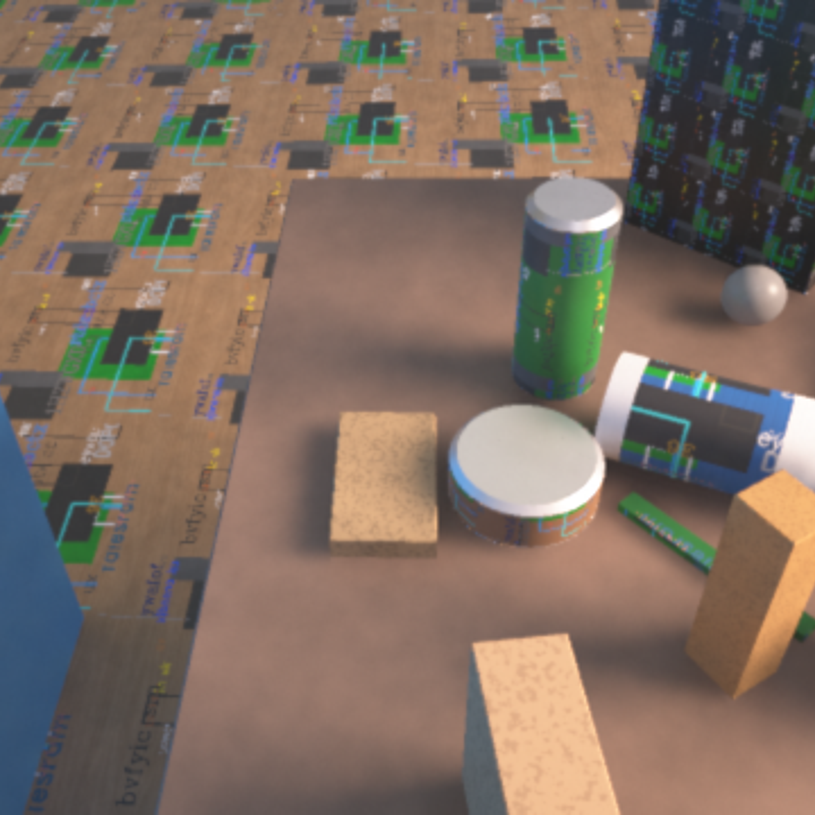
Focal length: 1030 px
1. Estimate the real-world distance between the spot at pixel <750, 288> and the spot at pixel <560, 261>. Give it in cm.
about 17 cm
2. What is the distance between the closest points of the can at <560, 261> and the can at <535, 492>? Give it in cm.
about 4 cm
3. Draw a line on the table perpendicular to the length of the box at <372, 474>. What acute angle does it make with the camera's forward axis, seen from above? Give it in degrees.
about 89 deg
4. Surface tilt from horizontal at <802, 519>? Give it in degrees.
about 0 deg
